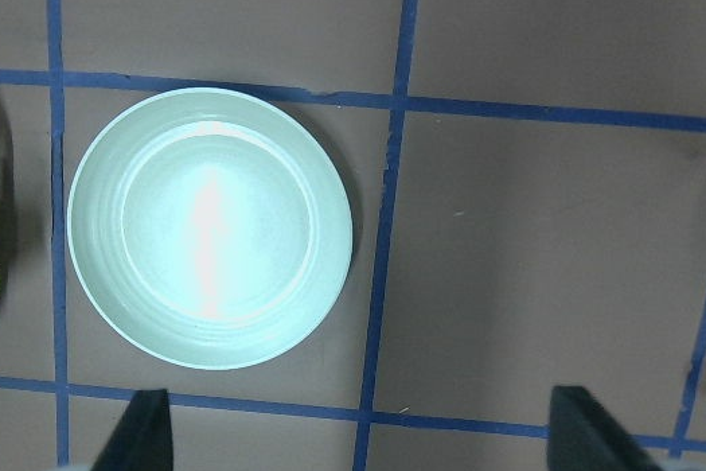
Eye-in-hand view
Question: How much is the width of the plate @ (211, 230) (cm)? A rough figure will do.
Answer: 20 cm

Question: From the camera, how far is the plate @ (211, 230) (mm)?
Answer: 452 mm

